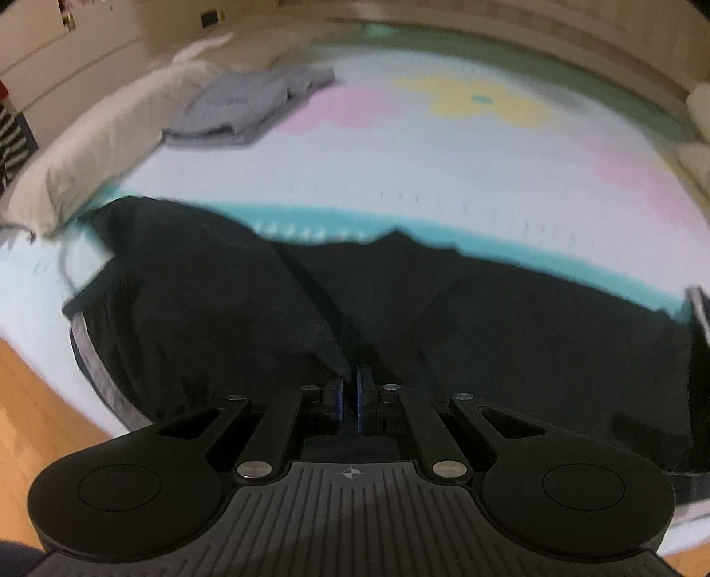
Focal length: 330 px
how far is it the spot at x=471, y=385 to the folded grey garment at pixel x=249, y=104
52.0 centimeters
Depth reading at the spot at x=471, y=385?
20.2 centimeters
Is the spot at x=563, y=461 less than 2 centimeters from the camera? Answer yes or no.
no
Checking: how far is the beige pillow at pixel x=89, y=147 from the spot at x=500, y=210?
60.2 centimeters
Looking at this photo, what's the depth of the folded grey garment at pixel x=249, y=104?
45.7 centimeters
